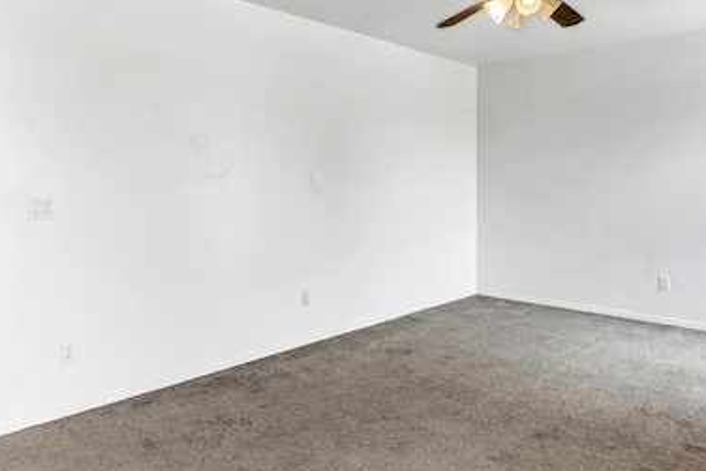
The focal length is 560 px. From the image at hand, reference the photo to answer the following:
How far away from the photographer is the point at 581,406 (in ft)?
10.8

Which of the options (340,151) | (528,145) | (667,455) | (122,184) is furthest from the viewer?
(528,145)

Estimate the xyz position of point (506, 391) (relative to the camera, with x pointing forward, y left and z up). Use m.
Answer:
(3.54, -0.95, -0.95)

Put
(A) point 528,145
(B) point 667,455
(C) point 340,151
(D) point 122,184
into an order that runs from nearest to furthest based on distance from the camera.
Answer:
(B) point 667,455 → (D) point 122,184 → (C) point 340,151 → (A) point 528,145

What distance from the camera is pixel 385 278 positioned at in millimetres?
5236

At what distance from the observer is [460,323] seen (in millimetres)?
5116

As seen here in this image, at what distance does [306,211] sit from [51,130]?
1.94 meters

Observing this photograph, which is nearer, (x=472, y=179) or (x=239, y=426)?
(x=239, y=426)

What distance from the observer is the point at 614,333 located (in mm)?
4774

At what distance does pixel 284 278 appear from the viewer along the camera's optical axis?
14.3ft

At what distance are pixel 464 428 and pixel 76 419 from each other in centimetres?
207

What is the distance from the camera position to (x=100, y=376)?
133 inches

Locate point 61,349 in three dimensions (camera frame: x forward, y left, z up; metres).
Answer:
(3.20, 1.59, -0.61)

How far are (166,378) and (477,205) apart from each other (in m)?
3.77

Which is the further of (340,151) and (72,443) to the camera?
(340,151)

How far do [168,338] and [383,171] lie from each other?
239cm

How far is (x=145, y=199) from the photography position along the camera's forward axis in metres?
3.49

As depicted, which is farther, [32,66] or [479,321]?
[479,321]

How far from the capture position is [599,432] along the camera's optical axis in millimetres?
2955

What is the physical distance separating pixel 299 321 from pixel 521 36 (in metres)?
3.06

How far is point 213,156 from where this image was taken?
12.5 ft

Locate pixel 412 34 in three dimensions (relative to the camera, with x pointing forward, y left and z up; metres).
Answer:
(4.73, -0.52, 1.74)

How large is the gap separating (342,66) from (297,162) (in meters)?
0.96
